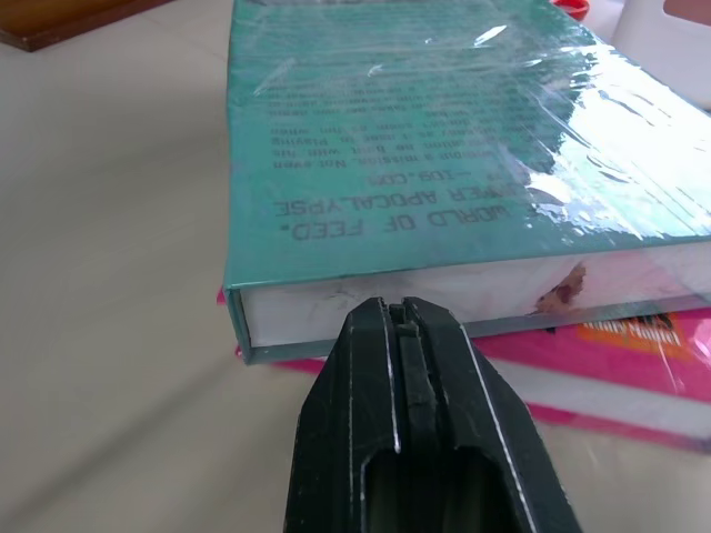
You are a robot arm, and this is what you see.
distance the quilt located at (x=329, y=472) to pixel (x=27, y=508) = quilt not visible
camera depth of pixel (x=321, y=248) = 99 millimeters
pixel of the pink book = (x=622, y=356)
